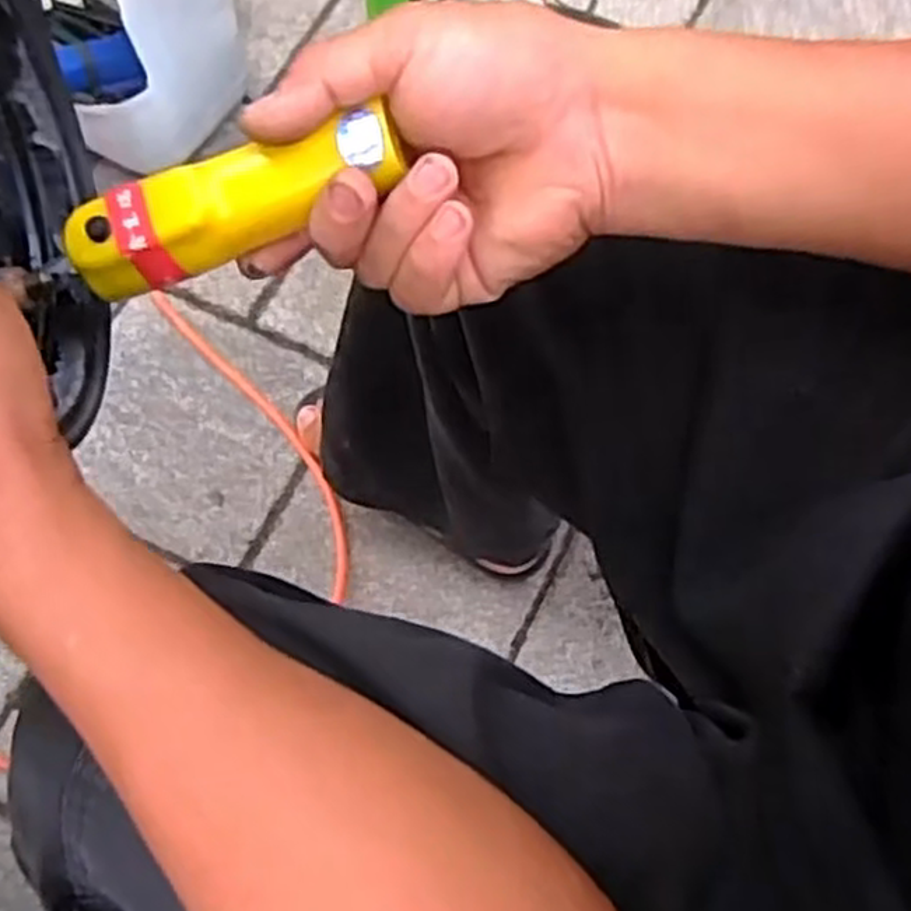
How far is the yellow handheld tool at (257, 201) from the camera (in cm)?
39.4
